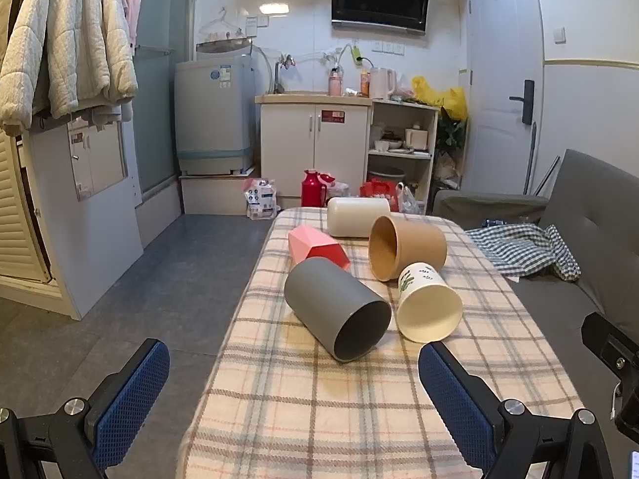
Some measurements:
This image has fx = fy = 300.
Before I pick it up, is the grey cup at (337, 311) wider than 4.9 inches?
no
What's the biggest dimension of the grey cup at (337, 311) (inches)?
4.7
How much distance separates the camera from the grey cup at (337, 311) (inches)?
10.3
